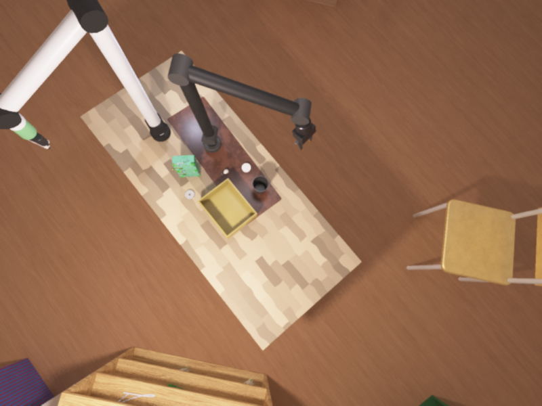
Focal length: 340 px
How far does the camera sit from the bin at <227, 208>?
1.54 metres.
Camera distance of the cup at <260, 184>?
1.57 metres.
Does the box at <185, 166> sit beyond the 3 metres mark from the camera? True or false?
False.
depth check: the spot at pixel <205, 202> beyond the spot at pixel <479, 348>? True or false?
False.
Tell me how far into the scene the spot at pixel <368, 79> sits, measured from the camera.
2.66 metres.
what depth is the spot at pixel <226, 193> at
1.55 metres.
